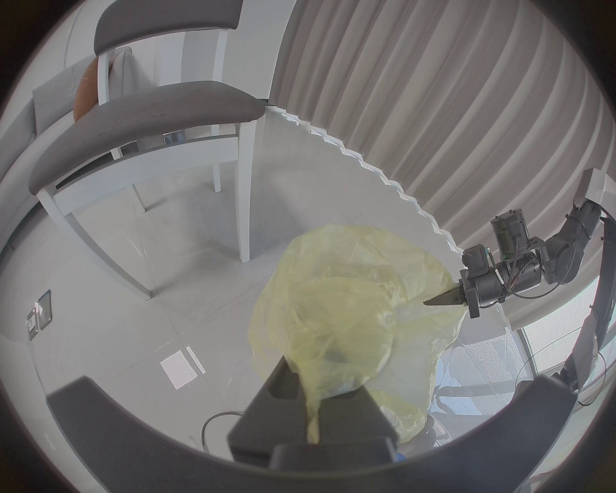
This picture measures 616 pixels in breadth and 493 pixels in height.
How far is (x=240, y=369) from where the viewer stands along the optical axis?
0.354 m

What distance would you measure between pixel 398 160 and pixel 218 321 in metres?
1.444

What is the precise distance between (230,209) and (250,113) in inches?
20.15

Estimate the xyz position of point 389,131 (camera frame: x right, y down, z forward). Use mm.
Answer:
(609, -863, 1005)

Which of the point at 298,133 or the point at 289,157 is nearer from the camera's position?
the point at 289,157

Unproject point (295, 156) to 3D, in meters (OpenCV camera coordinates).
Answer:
(-0.082, -0.609, 1.026)

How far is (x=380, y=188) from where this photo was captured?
1115 millimetres

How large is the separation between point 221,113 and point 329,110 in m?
1.585

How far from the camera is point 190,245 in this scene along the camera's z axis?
49.8 cm

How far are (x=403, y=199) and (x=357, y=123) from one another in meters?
0.714

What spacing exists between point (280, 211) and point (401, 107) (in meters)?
1.131

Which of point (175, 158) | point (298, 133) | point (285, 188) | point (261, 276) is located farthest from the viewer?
point (298, 133)

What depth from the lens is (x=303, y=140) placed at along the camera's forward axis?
1.218m

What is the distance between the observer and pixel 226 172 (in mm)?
749

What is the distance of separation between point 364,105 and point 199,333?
1650mm

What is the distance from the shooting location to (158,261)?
0.431 metres

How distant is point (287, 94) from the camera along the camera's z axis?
54.75 inches

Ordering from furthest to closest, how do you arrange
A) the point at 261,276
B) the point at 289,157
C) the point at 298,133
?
1. the point at 298,133
2. the point at 289,157
3. the point at 261,276

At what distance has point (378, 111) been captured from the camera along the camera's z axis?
3.290 feet

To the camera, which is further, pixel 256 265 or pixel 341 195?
pixel 341 195

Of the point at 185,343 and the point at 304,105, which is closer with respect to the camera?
the point at 185,343

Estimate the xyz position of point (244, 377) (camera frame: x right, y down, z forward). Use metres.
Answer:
(-0.163, 0.336, 0.343)

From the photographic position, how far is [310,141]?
4.125 ft
